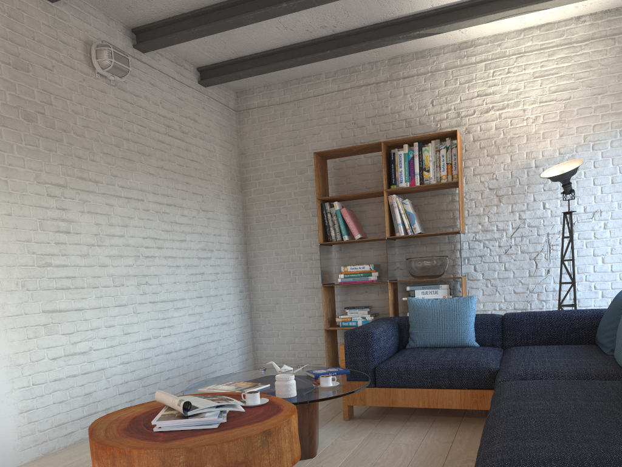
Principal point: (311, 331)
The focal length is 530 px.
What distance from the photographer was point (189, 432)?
2.04m

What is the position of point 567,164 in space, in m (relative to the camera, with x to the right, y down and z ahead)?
(2.09, -1.37, 4.32)

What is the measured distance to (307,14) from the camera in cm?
411

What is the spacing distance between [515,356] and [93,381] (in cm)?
288

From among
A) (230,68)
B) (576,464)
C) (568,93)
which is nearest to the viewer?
(576,464)

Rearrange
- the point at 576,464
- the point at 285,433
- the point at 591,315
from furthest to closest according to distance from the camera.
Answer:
the point at 591,315 → the point at 285,433 → the point at 576,464

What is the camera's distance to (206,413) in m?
2.12

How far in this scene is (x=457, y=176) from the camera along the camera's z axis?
463cm

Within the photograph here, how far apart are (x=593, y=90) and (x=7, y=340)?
15.9ft

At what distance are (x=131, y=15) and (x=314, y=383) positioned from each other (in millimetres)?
3163

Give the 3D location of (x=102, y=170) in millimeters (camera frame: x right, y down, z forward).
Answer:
(-1514, -1176, 3854)

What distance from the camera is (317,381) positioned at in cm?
295

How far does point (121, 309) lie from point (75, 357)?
0.56 meters

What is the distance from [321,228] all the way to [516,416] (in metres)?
3.42

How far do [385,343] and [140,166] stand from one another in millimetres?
2402

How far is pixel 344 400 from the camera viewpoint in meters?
3.69

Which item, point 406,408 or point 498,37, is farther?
point 498,37

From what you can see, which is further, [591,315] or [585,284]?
[585,284]

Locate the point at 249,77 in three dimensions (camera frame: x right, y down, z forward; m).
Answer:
(-0.58, -2.38, 4.94)

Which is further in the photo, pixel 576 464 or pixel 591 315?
pixel 591 315

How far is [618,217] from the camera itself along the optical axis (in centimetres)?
449

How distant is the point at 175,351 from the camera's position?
4.62 m

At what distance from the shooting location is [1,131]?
3.11 m
